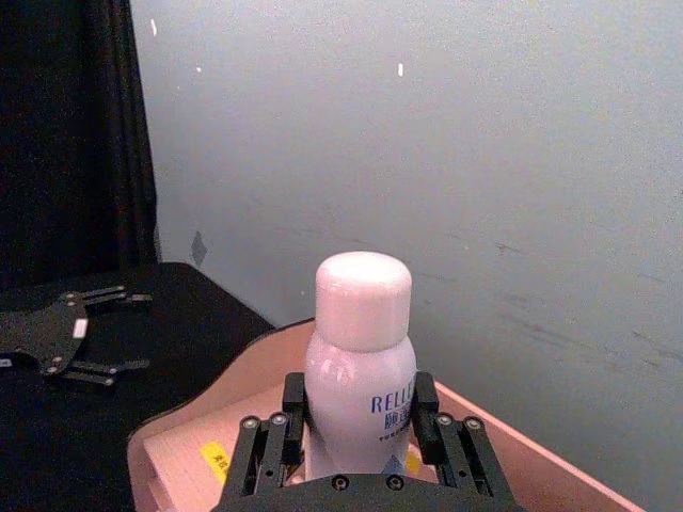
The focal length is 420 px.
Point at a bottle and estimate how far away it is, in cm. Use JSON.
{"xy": [361, 367], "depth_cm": 13.4}
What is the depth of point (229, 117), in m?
0.644
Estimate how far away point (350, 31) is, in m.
0.428
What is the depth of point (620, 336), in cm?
29.8
